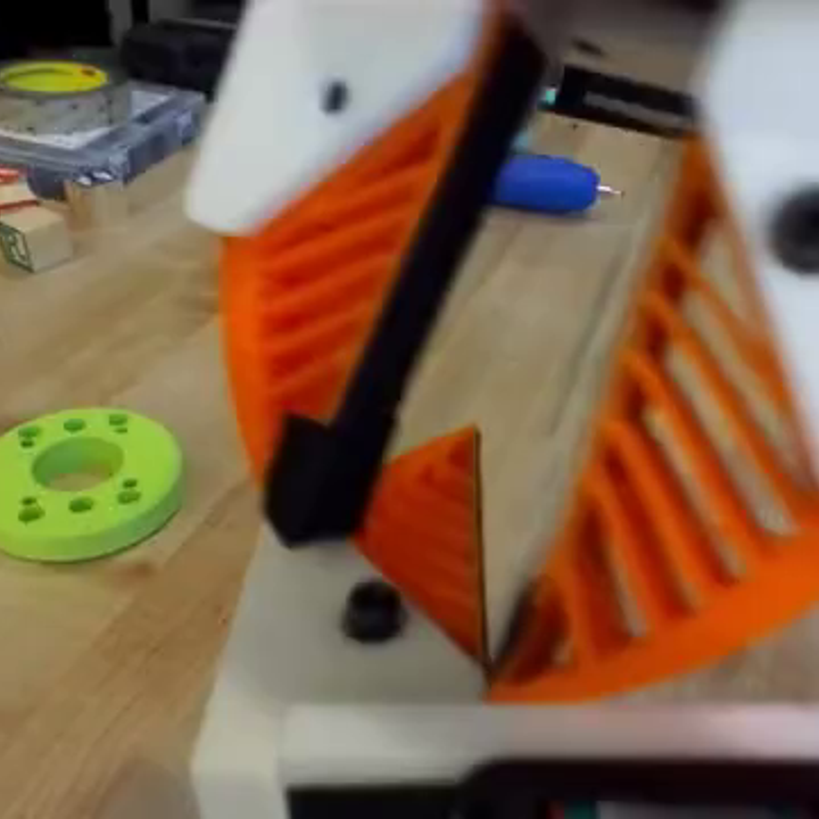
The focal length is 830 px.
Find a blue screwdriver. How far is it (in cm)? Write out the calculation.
Location: (544, 185)
Opposite edges: (554, 212), (560, 157)
Size in pixels = √((560 - 554)² + (212 - 157)²) = 55 px
Physical size ≈ 4.4 cm
Depth = focal length · physical size / size in pixels = 830 · 4.4 / 55 = 66.4 cm
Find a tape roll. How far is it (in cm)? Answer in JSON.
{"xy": [51, 92], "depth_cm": 63.2}
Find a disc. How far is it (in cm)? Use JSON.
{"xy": [76, 481], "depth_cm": 38.6}
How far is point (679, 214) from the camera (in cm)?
11.2
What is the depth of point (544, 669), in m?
0.13
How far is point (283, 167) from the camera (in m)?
0.15
